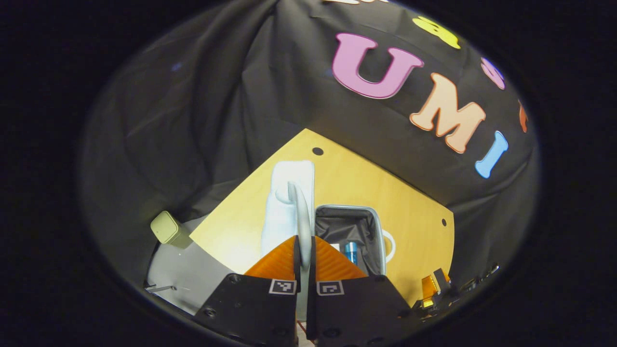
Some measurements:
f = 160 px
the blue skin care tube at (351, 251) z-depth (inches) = 15.6
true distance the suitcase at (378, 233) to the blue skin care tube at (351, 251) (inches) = 4.1
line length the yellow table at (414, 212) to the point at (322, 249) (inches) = 27.0
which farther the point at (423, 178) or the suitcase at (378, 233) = point at (423, 178)
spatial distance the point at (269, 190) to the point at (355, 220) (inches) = 12.3
